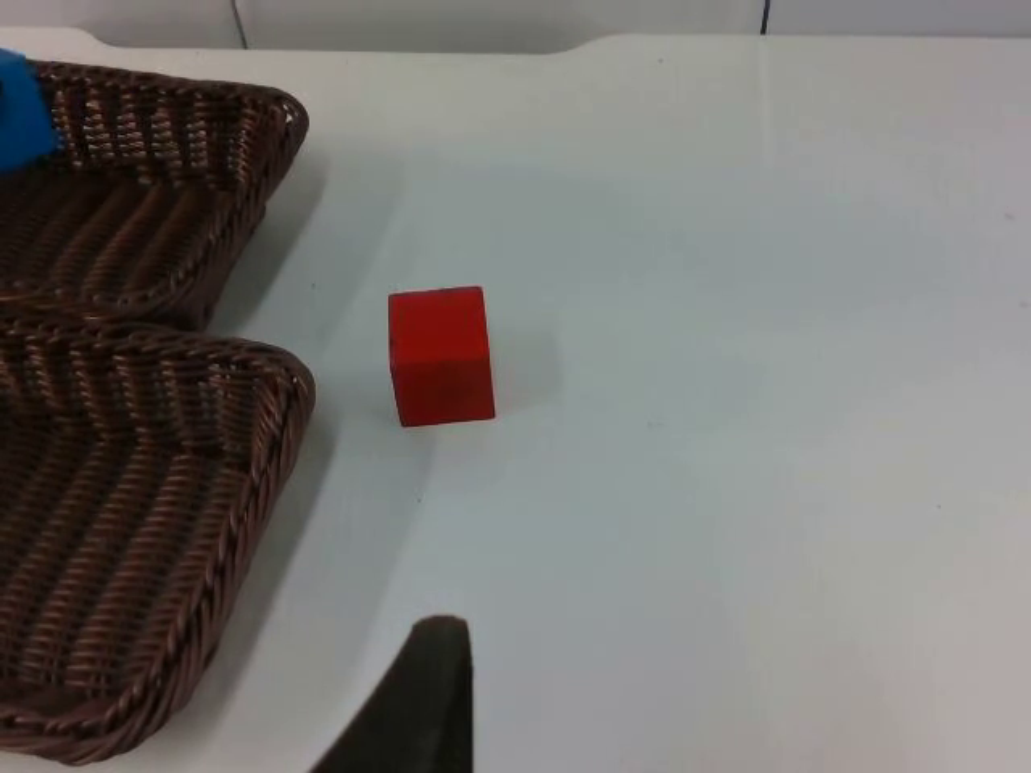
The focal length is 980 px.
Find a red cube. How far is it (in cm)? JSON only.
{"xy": [438, 326], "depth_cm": 47.6}
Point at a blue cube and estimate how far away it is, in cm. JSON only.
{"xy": [26, 129], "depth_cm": 51.5}
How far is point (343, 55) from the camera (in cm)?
73.2
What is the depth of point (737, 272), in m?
0.559
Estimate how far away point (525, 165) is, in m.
0.635
